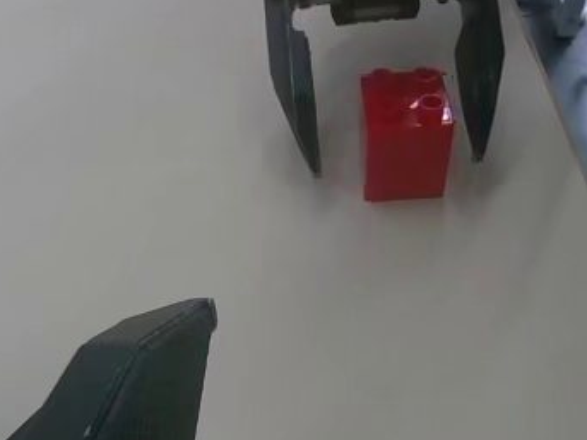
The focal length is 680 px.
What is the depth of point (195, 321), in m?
0.092
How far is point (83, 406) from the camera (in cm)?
6.7
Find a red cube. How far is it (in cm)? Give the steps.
Pixel: (404, 136)
Opposite edges: (406, 71), (410, 199)
Size in the image = sqrt((410 - 406)^2 + (199 - 71)^2) = 128 px
Real size ≈ 4.7 cm
Depth = focal length * real size / size in the image = 680 * 4.7 / 128 = 25.0 cm
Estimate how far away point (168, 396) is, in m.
0.081
